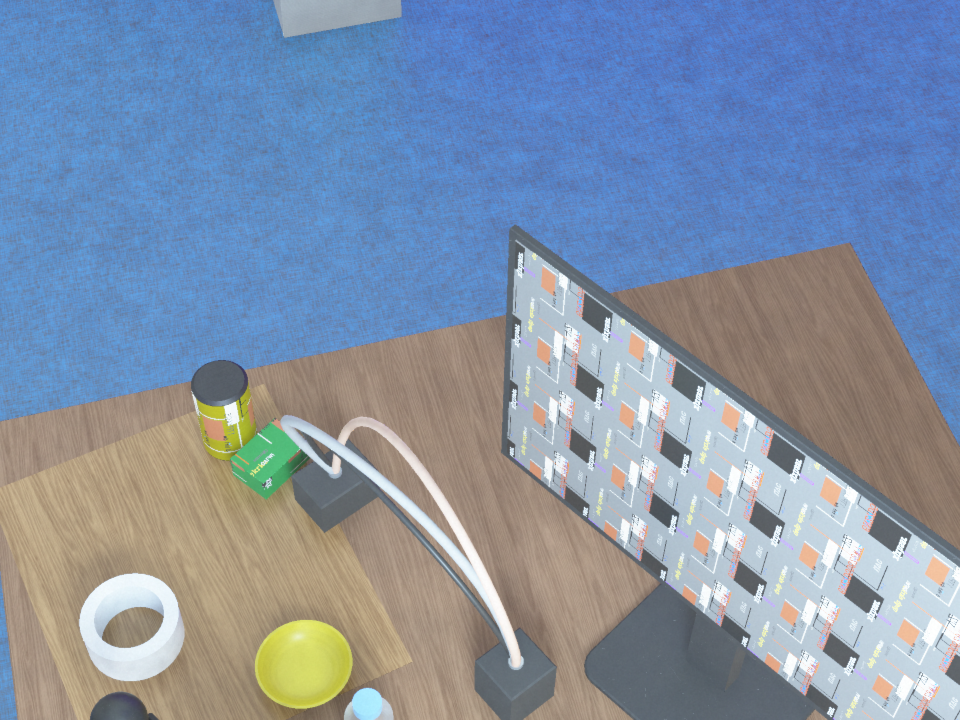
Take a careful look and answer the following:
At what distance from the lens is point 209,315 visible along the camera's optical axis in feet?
10.35

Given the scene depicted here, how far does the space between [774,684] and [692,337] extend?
488 millimetres

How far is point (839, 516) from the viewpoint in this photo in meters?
1.41

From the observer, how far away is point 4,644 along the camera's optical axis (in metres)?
2.74

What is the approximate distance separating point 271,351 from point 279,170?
0.47m

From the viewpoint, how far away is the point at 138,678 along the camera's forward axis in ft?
5.92

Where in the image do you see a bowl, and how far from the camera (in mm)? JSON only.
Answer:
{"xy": [303, 664], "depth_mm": 1817}

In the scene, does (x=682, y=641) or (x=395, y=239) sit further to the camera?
(x=395, y=239)

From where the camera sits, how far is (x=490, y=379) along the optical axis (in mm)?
2058

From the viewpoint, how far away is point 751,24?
12.011 feet

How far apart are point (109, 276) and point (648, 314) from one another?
1441 millimetres

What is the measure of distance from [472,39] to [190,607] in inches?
80.35

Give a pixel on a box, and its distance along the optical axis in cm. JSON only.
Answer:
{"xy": [268, 460], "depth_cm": 193.8}

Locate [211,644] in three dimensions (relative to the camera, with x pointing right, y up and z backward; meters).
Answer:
(-0.299, -0.317, -1.835)

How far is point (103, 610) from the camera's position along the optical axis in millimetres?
1827

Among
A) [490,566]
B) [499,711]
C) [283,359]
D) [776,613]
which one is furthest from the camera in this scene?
[283,359]

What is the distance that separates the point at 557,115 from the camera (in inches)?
137.22

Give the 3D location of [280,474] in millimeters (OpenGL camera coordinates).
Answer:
(-235, -135, -1942)

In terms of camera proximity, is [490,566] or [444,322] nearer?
[490,566]
